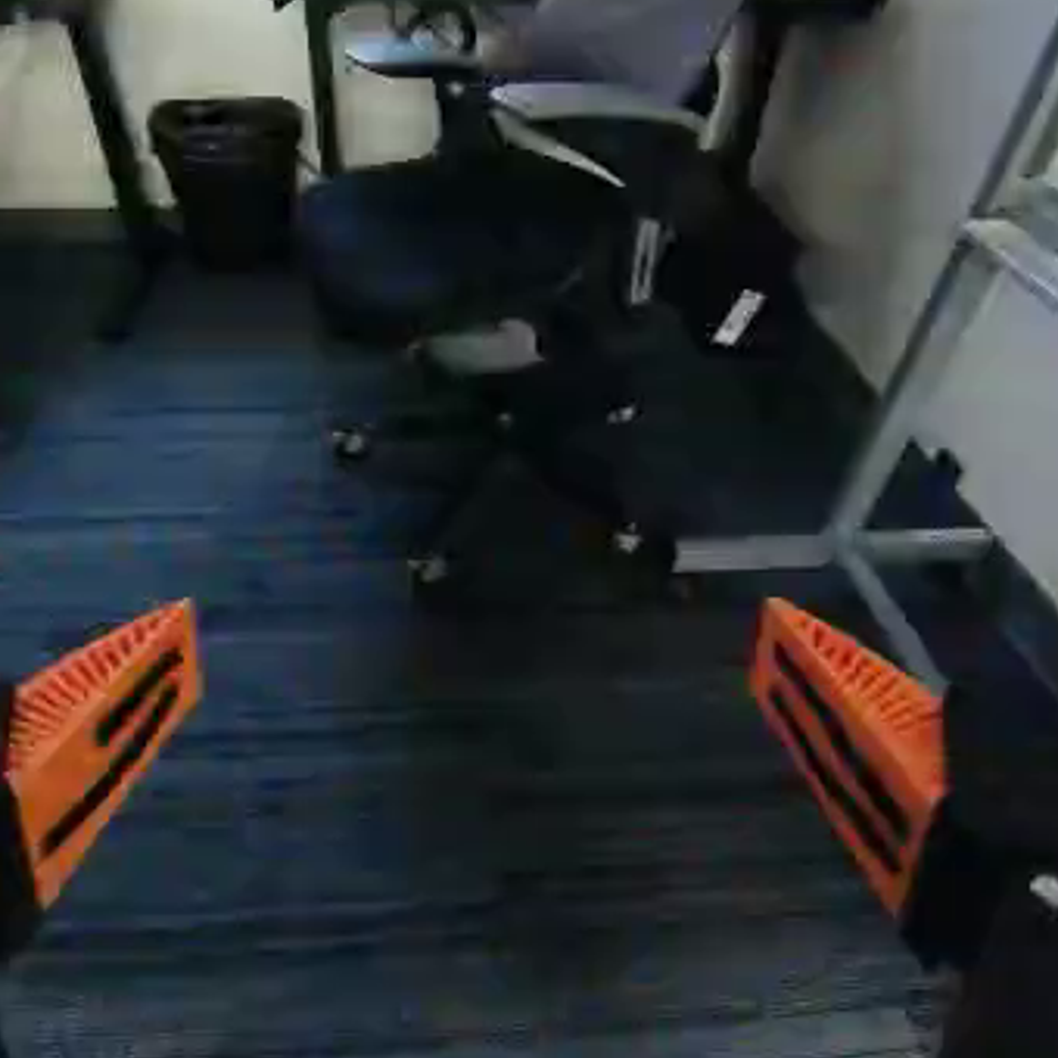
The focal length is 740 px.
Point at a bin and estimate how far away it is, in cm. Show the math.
Position in the image: (231, 169)
Endpoints: (225, 98), (225, 272)
Apparent size = 272 - 98 = 174 px
Physical size ≈ 46.1 cm
Distance = focal length * physical size / apparent size = 740 * 46.1 / 174 = 196.1 cm
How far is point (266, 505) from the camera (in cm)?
143.8
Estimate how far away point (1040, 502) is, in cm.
118.6
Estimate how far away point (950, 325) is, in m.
0.96
